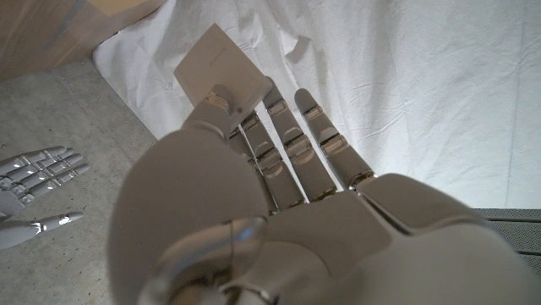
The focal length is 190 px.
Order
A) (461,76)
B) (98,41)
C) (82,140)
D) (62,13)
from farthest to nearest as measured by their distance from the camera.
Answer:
(82,140) > (98,41) > (461,76) > (62,13)

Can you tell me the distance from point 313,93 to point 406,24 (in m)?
0.25

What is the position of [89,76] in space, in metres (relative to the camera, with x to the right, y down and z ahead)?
(-0.703, -0.295, 0.743)

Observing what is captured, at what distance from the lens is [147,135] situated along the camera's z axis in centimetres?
91.0

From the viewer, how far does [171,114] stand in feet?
2.80

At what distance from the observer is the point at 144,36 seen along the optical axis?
0.66 m

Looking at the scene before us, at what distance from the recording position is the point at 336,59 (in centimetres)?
53.2

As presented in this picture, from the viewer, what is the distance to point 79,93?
0.72 meters

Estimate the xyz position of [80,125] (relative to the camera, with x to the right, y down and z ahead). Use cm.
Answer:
(-70.7, -11.3, 71.3)

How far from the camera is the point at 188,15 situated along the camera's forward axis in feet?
1.95

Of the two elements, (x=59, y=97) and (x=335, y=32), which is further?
(x=59, y=97)

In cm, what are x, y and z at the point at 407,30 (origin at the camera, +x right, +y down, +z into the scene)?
(32.8, -27.4, 43.8)

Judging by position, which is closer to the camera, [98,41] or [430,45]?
[430,45]

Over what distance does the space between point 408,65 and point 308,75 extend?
0.25m

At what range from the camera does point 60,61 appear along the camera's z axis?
62.1 cm

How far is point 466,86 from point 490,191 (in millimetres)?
368

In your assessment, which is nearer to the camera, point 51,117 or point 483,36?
point 483,36

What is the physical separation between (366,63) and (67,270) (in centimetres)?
115.6

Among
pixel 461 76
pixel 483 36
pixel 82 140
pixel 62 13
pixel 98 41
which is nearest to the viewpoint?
pixel 62 13

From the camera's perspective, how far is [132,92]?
78.8cm

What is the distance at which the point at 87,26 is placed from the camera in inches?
18.13

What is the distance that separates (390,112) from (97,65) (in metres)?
1.07

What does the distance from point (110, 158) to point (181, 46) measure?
52.0cm
